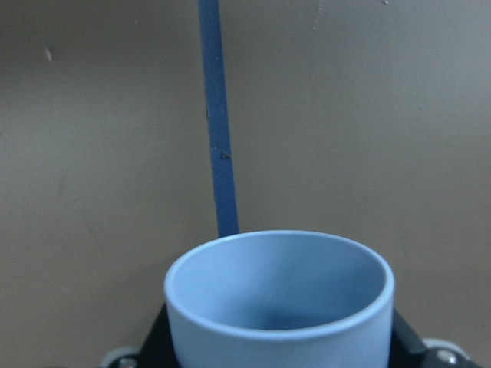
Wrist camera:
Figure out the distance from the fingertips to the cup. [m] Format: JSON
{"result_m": 0.007}

